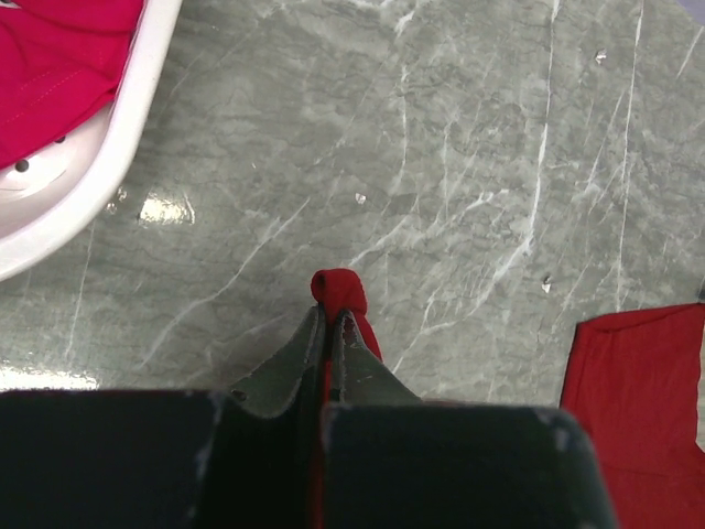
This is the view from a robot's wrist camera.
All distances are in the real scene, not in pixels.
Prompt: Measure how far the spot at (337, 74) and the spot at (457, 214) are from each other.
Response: 12.3 cm

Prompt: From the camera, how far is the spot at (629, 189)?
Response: 38.0 cm

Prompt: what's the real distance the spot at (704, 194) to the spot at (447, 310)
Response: 32.7 cm

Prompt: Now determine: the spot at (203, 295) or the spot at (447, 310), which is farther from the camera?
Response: the spot at (447, 310)

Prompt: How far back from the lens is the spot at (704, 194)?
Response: 42.7 cm

